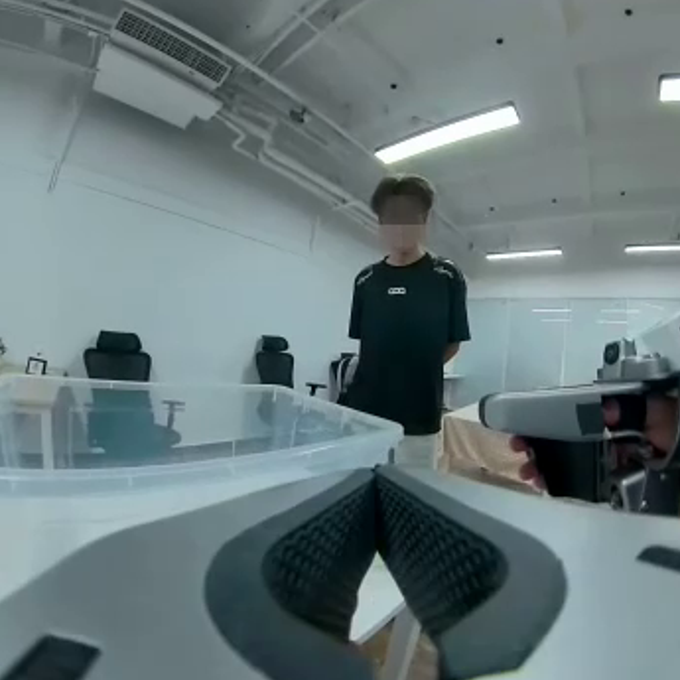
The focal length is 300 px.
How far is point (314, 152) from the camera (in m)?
3.142
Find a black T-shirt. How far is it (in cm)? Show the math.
Position in the image: (407, 310)
Endpoints: (403, 426), (412, 264)
Span in the image = √((412 − 403)² + (426 − 264)²) = 162 px
Actual span ≈ 61.9 cm
Depth = focal length × actual span ÷ span in the image = 300 × 61.9 ÷ 162 = 114.6 cm
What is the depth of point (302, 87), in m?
2.489
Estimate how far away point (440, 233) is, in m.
5.210
